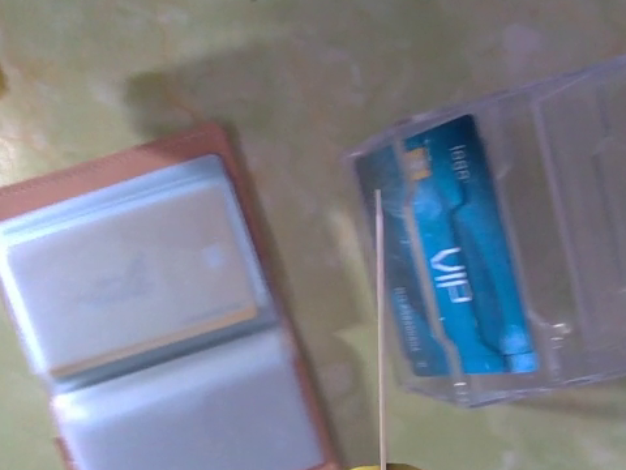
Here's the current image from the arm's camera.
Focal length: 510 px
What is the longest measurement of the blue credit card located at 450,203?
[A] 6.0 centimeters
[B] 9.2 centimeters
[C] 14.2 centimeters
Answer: B
